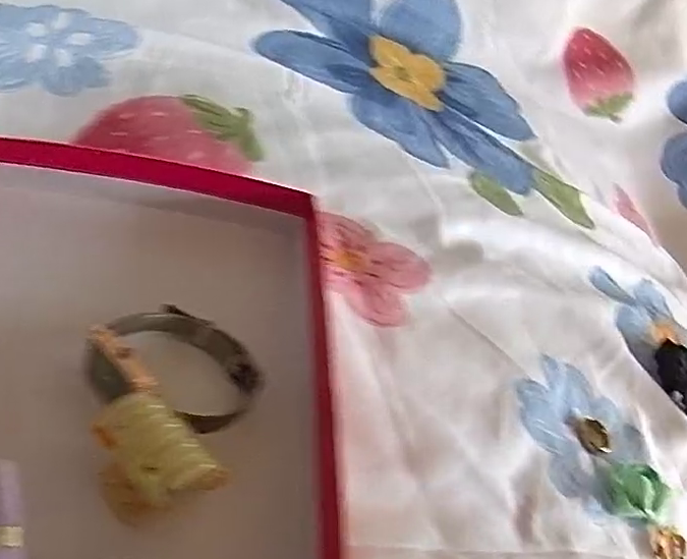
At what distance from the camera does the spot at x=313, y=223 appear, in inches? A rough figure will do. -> 12 in
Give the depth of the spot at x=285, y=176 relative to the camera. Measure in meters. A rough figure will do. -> 0.37 m
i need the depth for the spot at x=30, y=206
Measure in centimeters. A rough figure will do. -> 28 cm
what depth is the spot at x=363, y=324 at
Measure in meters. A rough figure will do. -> 0.31 m
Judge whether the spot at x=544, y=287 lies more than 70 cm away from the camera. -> No
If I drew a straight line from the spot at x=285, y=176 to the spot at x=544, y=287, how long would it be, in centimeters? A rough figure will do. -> 18 cm
